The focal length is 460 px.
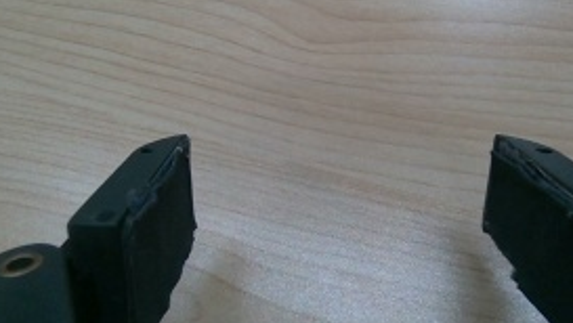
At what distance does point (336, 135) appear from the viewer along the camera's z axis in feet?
0.442

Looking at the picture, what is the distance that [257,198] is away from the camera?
127mm

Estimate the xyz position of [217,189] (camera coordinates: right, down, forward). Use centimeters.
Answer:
(-1.9, 0.8, 12.9)

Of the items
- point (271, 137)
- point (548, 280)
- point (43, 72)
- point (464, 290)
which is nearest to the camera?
point (548, 280)

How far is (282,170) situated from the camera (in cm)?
13.0

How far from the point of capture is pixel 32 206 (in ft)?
0.432

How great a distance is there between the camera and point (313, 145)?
134 mm

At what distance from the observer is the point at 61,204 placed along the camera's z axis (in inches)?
5.17

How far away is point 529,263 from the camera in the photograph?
0.079 m

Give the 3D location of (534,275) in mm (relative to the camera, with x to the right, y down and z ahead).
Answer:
(43, 20, 79)

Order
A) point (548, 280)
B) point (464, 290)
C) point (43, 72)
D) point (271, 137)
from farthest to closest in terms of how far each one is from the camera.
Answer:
point (43, 72)
point (271, 137)
point (464, 290)
point (548, 280)

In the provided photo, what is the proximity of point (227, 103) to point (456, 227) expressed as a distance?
0.252 ft

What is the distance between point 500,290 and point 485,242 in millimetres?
12

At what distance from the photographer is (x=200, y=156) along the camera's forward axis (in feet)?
0.444

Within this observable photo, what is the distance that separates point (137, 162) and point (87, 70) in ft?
0.301

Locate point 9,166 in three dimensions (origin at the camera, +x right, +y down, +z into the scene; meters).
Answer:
(-0.083, 0.001, 0.140)

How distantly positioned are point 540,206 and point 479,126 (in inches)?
2.38

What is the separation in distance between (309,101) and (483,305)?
0.074 metres

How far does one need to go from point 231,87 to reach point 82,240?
9.1cm

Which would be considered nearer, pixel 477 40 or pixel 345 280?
pixel 345 280

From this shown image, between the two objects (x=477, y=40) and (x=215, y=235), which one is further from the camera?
(x=477, y=40)

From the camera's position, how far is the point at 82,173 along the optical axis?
13.6cm
